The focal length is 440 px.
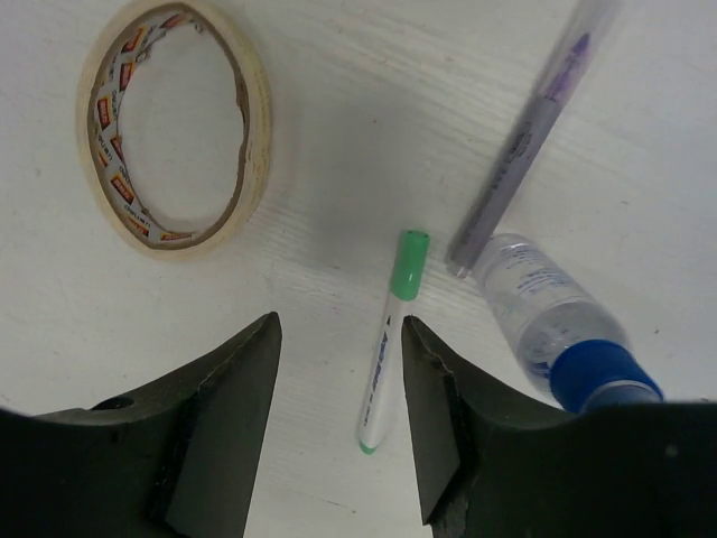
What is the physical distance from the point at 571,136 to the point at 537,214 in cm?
3.5

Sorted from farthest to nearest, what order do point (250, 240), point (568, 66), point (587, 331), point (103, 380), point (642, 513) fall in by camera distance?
1. point (103, 380)
2. point (250, 240)
3. point (568, 66)
4. point (587, 331)
5. point (642, 513)

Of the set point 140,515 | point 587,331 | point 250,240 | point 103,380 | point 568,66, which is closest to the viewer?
point 140,515

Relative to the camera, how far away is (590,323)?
121mm

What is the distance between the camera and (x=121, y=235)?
7.51 inches

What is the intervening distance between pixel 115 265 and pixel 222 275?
5.3cm

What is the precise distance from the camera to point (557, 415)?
7.1 cm

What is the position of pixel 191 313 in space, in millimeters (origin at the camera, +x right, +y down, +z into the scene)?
(-85, 19, 221)

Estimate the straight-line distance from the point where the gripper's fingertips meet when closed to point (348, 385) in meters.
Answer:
0.092

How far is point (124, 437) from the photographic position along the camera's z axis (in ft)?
0.167

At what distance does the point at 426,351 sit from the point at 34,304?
218 mm

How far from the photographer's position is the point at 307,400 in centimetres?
23.7

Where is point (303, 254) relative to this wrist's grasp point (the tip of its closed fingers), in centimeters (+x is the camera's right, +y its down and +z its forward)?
(-2.0, -2.6, 5.8)

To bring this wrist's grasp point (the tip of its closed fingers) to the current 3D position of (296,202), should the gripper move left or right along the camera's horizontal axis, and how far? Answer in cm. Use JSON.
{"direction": "left", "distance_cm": 2.2}

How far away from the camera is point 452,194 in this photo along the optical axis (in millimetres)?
194

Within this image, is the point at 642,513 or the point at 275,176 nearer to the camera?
the point at 642,513

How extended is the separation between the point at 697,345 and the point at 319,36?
22.8 cm

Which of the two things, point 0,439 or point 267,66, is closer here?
point 0,439

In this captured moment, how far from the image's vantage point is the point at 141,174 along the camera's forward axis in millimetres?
197

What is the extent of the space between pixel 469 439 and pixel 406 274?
14.1 centimetres

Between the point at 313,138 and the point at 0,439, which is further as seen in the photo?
the point at 313,138

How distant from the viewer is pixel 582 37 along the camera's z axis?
169mm

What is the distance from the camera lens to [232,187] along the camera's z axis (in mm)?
197

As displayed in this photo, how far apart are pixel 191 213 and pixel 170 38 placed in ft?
0.238

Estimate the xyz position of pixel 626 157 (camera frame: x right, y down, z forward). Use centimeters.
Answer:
(11.4, -5.0, 18.5)

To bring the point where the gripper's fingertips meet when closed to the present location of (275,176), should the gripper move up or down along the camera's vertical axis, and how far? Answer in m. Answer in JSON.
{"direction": "up", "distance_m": 0.061}

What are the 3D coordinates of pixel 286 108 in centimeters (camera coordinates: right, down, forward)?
(-3.1, -7.1, 18.5)
